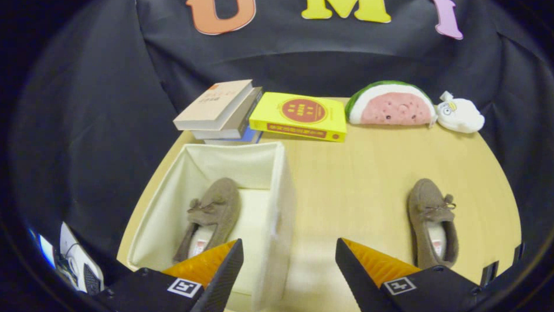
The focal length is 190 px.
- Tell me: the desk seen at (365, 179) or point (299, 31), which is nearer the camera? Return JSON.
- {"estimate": "desk seen at (365, 179)"}
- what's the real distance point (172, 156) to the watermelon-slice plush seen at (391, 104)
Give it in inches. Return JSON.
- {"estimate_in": 27.0}
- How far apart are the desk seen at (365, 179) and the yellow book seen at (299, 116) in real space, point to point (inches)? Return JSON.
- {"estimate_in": 10.3}
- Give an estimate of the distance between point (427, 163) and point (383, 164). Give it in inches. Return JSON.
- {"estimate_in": 5.7}
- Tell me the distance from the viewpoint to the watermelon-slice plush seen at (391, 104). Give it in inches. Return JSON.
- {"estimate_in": 18.0}
